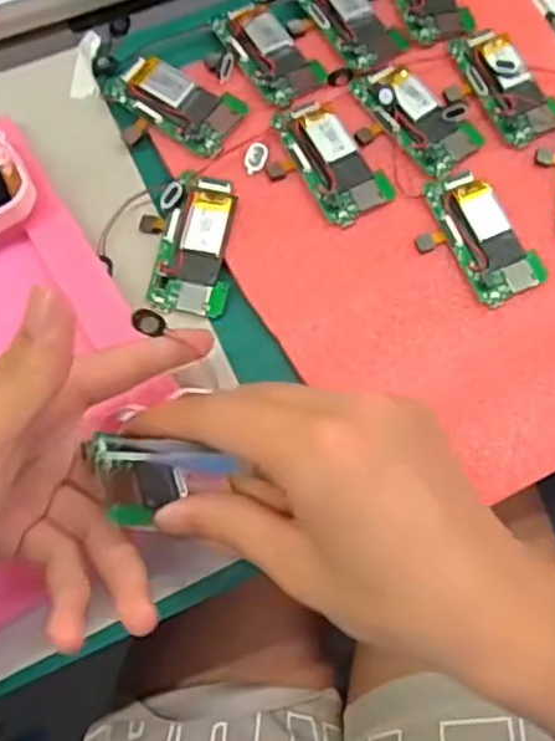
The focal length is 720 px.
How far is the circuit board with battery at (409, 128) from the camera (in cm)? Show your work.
Edge pixels: (378, 71), (462, 161)
Actual span ≈ 6.6 cm
Span in the image = √((462 - 378)² + (161 - 71)²) = 123 px
Depth = focal length × actual span / span in the image = 720 × 6.6 / 123 = 38.6 cm
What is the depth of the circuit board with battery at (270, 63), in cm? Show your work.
Edge pixels: (233, 10), (305, 95)
Actual span ≈ 6.1 cm
Span in the image = √((305 - 233)² + (95 - 10)²) = 111 px
Depth = focal length × actual span / span in the image = 720 × 6.1 / 111 = 39.6 cm
